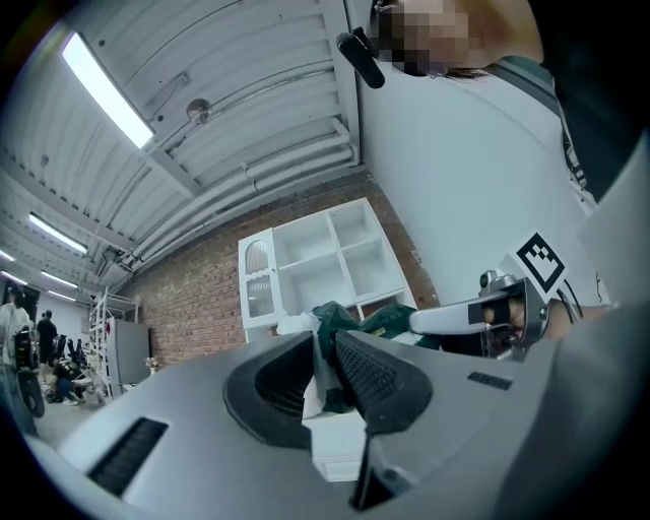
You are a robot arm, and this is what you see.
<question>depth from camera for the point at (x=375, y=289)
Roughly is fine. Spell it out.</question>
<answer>Ninety-nine centimetres</answer>
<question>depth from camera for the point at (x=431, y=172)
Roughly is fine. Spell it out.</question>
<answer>Sixty-eight centimetres</answer>
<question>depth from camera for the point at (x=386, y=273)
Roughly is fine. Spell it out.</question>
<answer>Ninety-nine centimetres</answer>
